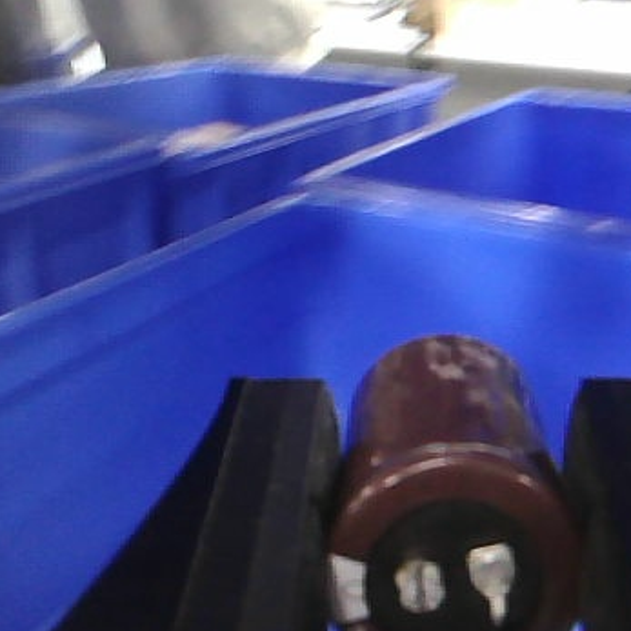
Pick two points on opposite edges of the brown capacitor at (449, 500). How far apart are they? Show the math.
Actual size ≈ 2.6 cm
Edge pixels: (339, 500), (564, 500)
Size in the image = 564 - 339 = 225 px
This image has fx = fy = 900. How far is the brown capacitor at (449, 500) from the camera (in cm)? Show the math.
Distance from the camera = focal length · actual size / size in the image = 900 · 2.6 / 225 = 10.4 cm
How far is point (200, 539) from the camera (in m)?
0.09
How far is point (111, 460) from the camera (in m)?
0.41
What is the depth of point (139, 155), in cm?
61.7
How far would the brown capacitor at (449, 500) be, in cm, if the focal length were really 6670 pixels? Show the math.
Distance from the camera = focal length · actual size / size in the image = 6670 · 2.6 / 225 = 77.1 cm
